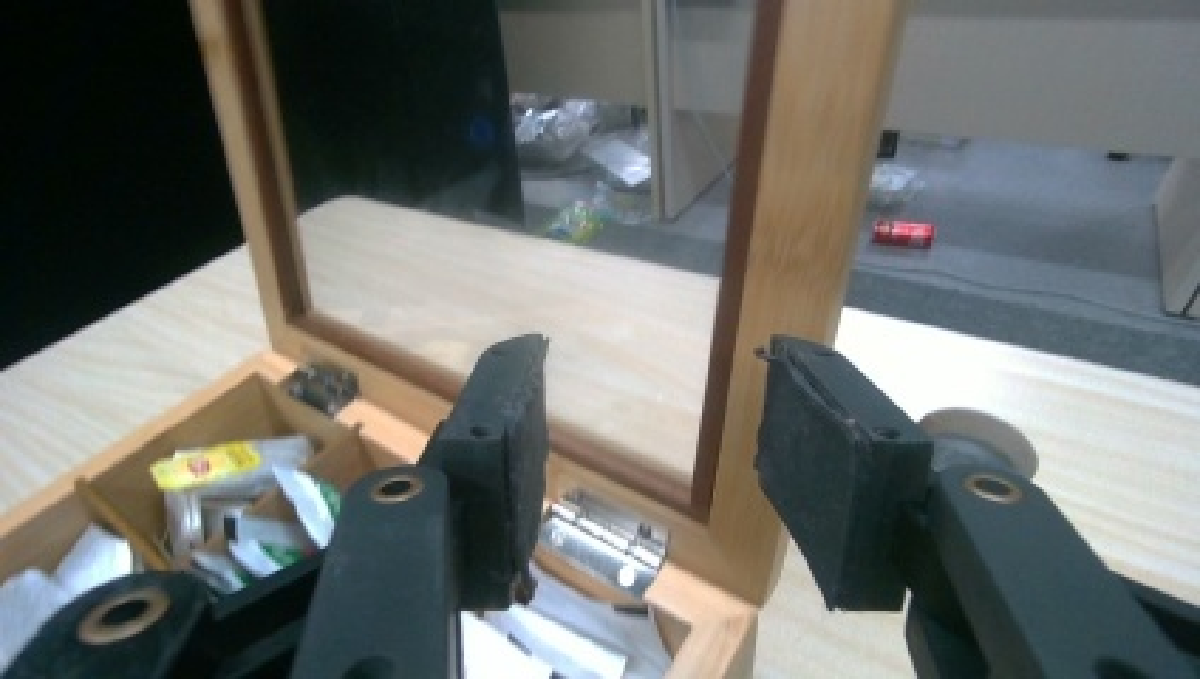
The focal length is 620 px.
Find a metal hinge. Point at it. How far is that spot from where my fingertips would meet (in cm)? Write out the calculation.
Where the fingertips would meet: at (647, 375), depth ~ 11.2 cm
Metal hinge: at (609, 544), depth ~ 17.5 cm
Forward = object depth - fingertip depth = 17.5 - 11.2 = 6.3 cm
Right of the fingertips ~ -0.6 cm
Down from the fingertips ~ 5.2 cm
Straight-line distance = sqrt(forward**2 + right**2 + down**2) = sqrt(6.3**2 + (-0.6)**2 + 5.2**2) = 8.2 cm
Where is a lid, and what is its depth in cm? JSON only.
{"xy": [397, 287], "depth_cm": 22.4}
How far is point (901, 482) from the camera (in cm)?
6.6
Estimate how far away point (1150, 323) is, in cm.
121.7
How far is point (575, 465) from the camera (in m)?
0.18
